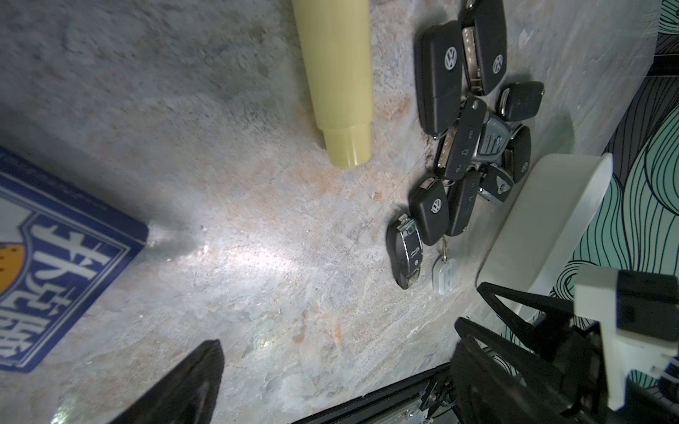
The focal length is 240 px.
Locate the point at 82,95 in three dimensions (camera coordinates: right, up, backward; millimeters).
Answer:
(-87, 39, -82)

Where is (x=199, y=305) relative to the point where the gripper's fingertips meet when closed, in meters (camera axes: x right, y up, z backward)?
(-0.076, 0.004, -0.037)

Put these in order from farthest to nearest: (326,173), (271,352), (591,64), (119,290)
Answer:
(591,64)
(271,352)
(326,173)
(119,290)

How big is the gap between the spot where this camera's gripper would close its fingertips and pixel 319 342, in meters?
0.123

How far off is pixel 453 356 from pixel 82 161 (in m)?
0.158

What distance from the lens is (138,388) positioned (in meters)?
0.130

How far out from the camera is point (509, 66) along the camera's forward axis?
222 mm

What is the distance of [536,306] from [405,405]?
0.257 meters

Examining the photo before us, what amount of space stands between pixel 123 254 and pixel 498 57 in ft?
0.836

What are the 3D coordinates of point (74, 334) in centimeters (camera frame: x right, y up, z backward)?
(-11.5, -4.9, -10.5)

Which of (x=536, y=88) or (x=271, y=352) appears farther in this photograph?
(x=536, y=88)

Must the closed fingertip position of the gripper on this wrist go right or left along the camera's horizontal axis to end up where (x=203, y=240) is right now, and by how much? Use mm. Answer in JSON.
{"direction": "left", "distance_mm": 67}

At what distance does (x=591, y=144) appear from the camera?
0.485 metres

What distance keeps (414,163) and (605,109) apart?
21.11 inches

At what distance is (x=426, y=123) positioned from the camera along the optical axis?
0.565ft

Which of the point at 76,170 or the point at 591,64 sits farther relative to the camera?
the point at 591,64

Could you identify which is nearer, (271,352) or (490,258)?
(271,352)

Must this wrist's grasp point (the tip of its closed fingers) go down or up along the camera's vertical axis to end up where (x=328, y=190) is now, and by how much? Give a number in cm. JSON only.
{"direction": "up", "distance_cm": 6.6}

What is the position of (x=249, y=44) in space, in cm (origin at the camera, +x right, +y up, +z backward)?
(-3.8, 7.0, -10.4)

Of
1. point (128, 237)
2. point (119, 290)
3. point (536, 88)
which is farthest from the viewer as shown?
point (536, 88)

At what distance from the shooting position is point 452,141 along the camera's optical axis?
193 millimetres

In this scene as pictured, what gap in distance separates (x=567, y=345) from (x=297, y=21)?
31.1 centimetres

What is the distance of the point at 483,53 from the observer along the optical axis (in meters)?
0.172

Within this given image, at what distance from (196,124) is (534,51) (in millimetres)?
316

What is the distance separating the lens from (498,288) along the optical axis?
0.903 feet

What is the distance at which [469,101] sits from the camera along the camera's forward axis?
7.21 inches

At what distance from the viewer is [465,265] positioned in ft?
1.079
